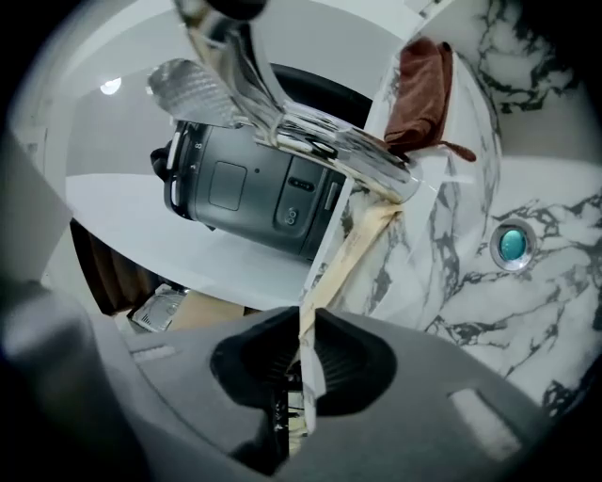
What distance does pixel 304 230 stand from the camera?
0.518 meters

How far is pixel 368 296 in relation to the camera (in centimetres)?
14.4

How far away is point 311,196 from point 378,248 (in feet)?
1.219

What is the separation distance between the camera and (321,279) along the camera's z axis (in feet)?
0.635

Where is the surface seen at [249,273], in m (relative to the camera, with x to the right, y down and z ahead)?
(-0.245, 0.154, 0.592)

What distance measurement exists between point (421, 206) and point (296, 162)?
0.427m

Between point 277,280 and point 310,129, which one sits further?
point 277,280

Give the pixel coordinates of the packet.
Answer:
(361, 245)

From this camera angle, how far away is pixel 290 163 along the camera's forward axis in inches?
17.33

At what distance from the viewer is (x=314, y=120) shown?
86 mm

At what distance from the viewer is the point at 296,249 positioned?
568 mm

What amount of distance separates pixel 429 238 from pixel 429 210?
2.4 cm

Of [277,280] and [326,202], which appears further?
[277,280]

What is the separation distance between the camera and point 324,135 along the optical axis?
9.2cm

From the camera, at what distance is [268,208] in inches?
19.03

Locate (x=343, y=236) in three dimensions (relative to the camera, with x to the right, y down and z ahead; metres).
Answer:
(0.050, -0.002, 0.180)

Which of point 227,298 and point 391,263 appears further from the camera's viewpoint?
point 227,298

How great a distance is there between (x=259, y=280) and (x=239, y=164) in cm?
45.6
